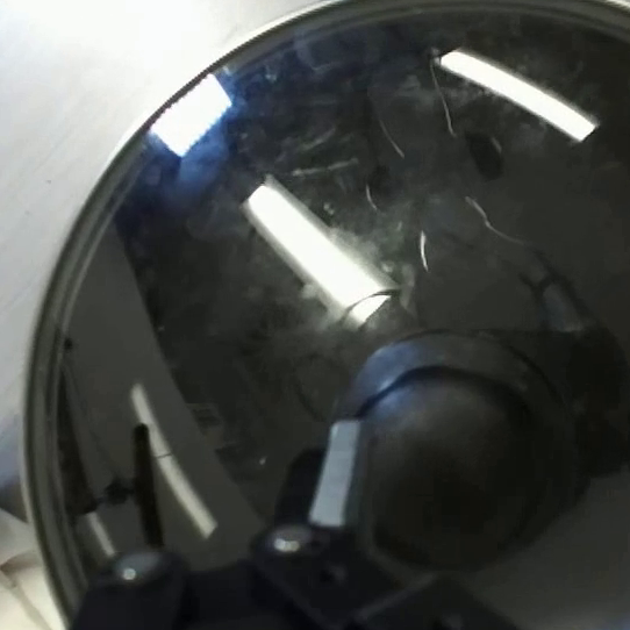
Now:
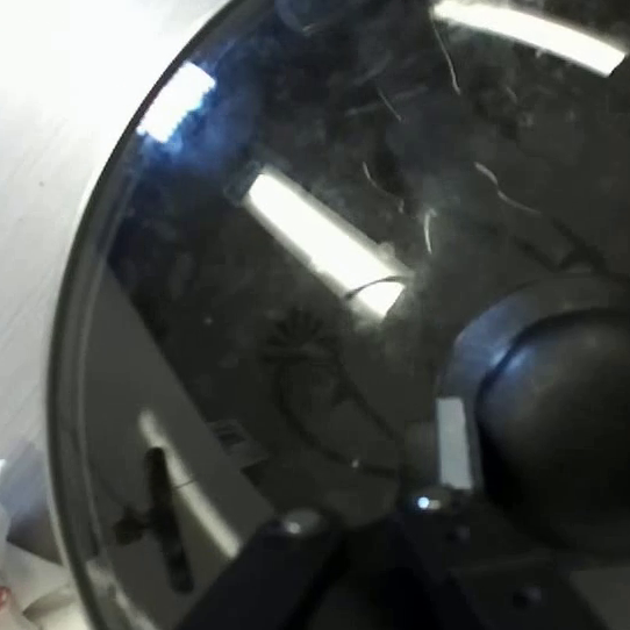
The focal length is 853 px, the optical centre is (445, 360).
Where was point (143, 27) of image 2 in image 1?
[155, 48]
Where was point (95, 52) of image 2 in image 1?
[109, 66]
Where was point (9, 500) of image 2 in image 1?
out of view
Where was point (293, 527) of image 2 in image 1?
on the gripper
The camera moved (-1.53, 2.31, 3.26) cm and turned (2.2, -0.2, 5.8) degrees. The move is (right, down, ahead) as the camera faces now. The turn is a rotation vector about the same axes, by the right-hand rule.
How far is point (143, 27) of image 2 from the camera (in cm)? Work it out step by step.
Match in image 1: (155, 48)
Lens distortion: small
With the camera's turn undone = (155, 48) rotated by (-2.2, 0.2, -5.8) degrees = (134, 115)
Disparity in y = 115 - 27 = 88 px
Pixels from centre = 115 - 360 = -245 px
Depth = (focal length * move down - pixels from centre * move ahead) / disparity = (853 * 2.31 - (-245) * 3.26) / 88 = (1970.43 - (-798.7)) / 88 = 2769.13 / 88 = 31.5 cm
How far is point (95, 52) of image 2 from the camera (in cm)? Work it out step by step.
Match in image 1: (109, 66)
Lens distortion: small
With the camera's turn undone = (109, 66) rotated by (-2.2, 0.2, -5.8) degrees = (90, 137)
Disparity in y = 137 - 52 = 85 px
Pixels from centre = 137 - 360 = -223 px
Depth = (focal length * move down - pixels from centre * move ahead) / disparity = (853 * 2.31 - (-223) * 3.26) / 85 = (1970.43 - (-726.98)) / 85 = 2697.41 / 85 = 31.7 cm
